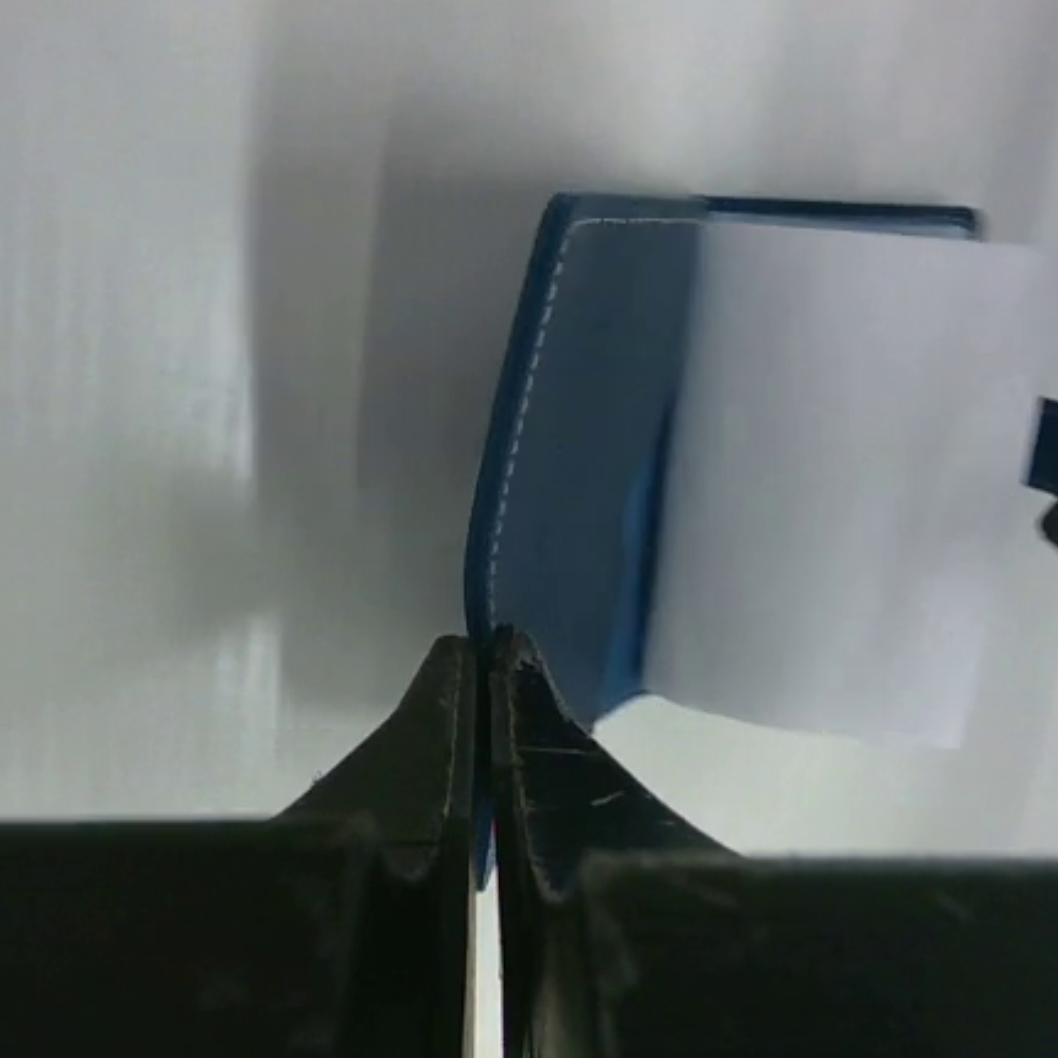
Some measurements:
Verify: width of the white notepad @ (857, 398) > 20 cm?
Nope.
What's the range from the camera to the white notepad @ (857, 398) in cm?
16.9 cm.
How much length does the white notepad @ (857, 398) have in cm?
9.1 cm.
